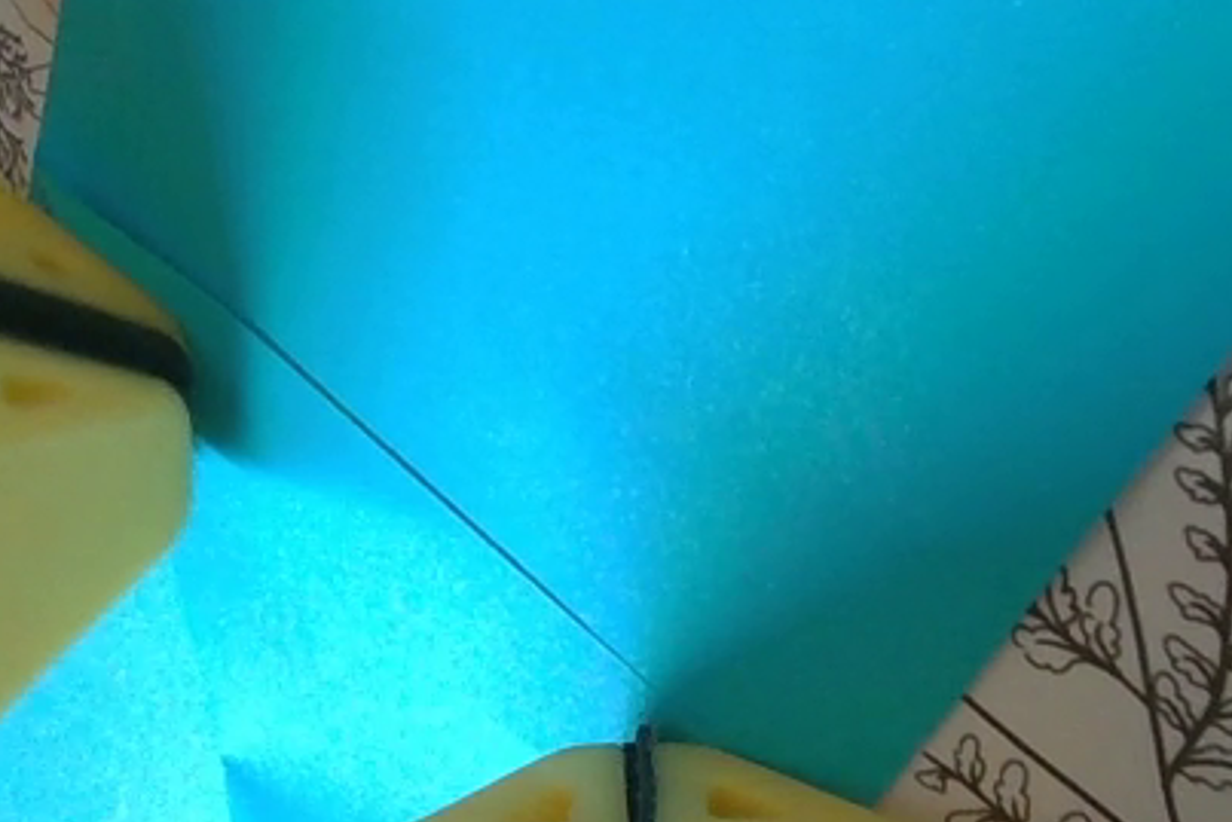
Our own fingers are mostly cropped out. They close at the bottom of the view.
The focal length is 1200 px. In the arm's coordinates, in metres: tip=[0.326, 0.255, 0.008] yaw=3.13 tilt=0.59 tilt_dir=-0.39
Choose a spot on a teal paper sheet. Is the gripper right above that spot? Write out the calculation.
Teal paper sheet: pixel (713, 99)
Going straight down, the gripper lands at: (651, 798)
Gap right in the picture: about 0.005 m
Gap up in the picture: about 0.054 m
Picture right, in the arm's axes = (cos(yaw), sin(yaw)) = (cos(3.13), sin(3.13)) = (-1.000, 0.012)
Picture up, in the arm's axes = (-sin(yaw), cos(yaw)) = (-0.012, -1.000)
Move = gap right * picture right + gap up * picture up = 0.005 * (-1.000, 0.012) + 0.054 * (-0.012, -1.000) = (-0.006, -0.054) m
Goal = tip + move = (0.326, 0.255) + (-0.006, -0.054) = (0.320, 0.201) m
Length of the move = sqrt((-0.006)^2 + (-0.054)^2) = 0.054 m
Lined up (within 0.02 m)? 0.054 >= 0.02, so no
